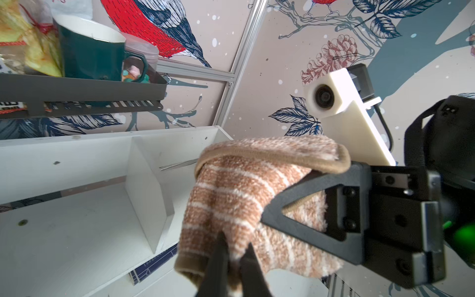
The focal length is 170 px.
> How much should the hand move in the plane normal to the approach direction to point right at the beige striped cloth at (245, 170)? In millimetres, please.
Right: 6 mm, up: 33 mm.
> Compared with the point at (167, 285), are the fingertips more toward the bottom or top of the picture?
Top.
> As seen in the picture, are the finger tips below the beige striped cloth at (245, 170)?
Yes.
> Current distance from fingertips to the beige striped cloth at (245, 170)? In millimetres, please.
37 mm.
